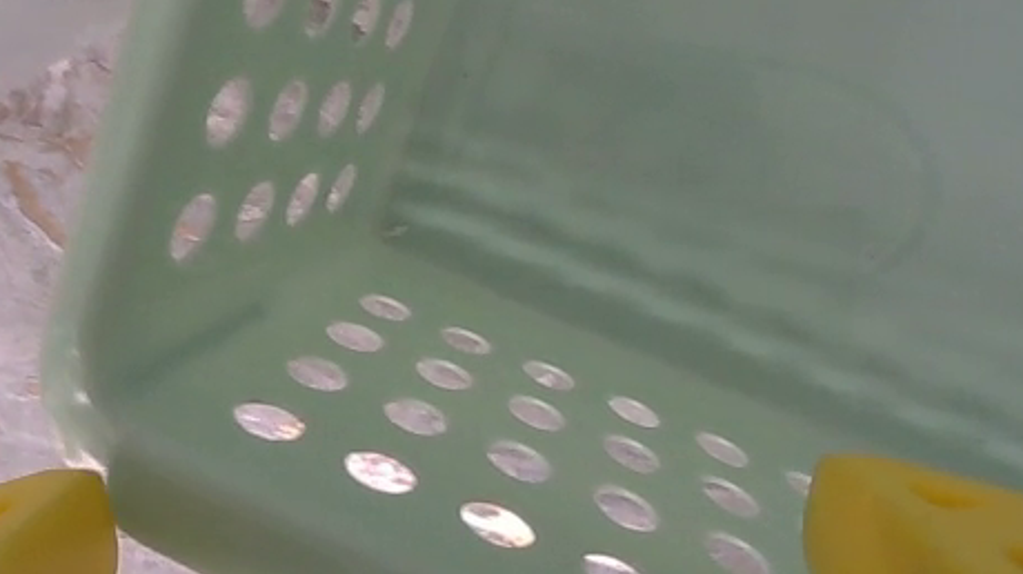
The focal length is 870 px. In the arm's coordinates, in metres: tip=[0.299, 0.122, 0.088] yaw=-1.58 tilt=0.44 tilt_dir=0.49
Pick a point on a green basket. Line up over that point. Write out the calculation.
Green basket: at (628, 123)
Spot straight below the gripper: (459, 503)
Error right in the picture ≈ 0.017 m
Error up in the picture ≈ 0.040 m
Picture right, in the arm's axes = (cos(yaw), sin(yaw)) = (cos(-1.58), sin(-1.58)) = (-0.009, -1.000)
Picture up, in the arm's axes = (-sin(yaw), cos(yaw)) = (1.000, -0.009)
Move = error right · picture right + error up · picture up = 0.017 · (-0.009, -1.000) + 0.040 · (1.000, -0.009) = (0.040, -0.017) m
Target = tip + move = (0.299, 0.122) + (0.040, -0.017) = (0.339, 0.105) m
Length of the move = √(0.040² + (-0.017)²) = 0.043 m
Lined up before the move (within 0.02 m)? 0.043 ≥ 0.02, so no
